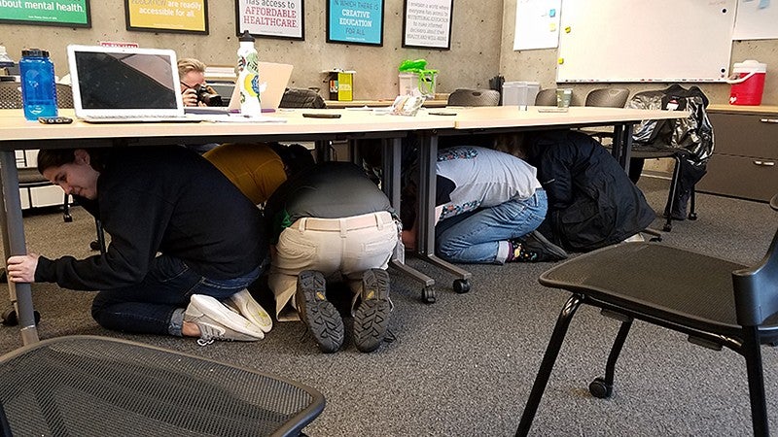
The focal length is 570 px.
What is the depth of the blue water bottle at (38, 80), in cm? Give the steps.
Edges: (31, 48), (37, 120)
Actual size ≈ 20.5 cm
Size in pixels = √((37 − 31)² + (120 − 48)²) = 72 px
Depth = focal length × actual size / size in pixels = 570 × 20.5 / 72 = 162.3 cm
